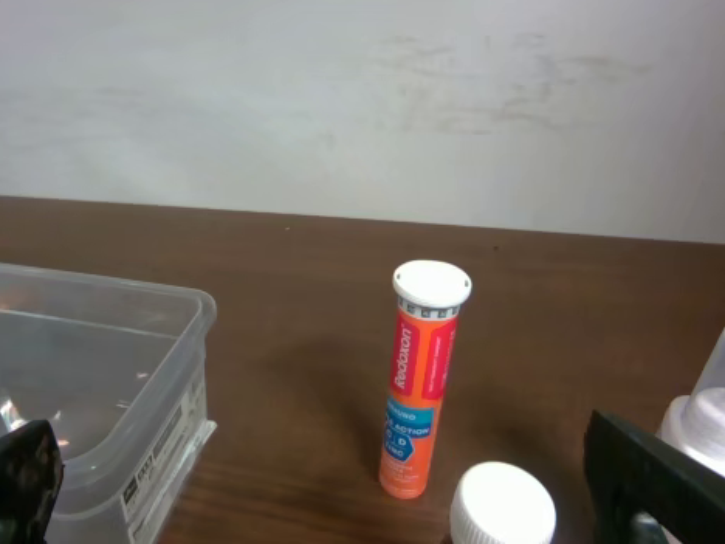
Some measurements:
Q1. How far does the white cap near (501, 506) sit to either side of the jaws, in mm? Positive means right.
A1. 60

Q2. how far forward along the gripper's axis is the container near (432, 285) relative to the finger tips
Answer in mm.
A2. 124

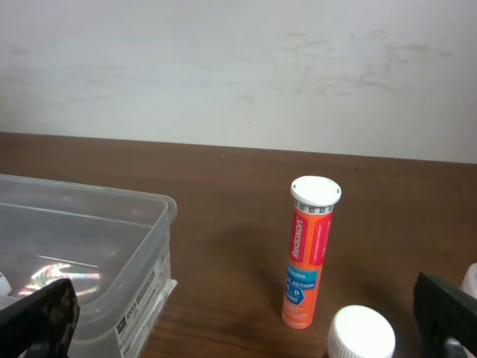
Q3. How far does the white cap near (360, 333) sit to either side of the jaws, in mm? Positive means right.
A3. 60

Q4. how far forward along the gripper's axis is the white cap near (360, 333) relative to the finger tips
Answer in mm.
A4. 36

